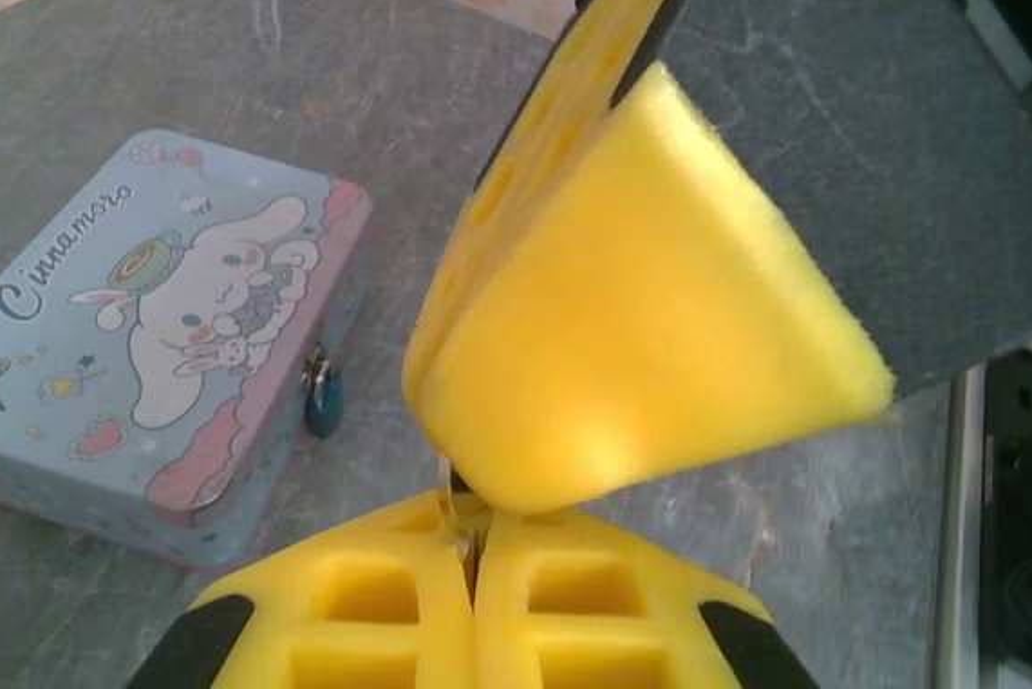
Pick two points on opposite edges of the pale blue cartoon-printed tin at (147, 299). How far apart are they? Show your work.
True size: about 18.1 cm
Edge pixels: (73, 525), (200, 142)
Size in pixels = sqrt((200 - 73)^2 + (525 - 142)^2) = 404 px
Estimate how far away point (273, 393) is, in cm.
27.1
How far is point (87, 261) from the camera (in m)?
0.300
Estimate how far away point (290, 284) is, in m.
0.306
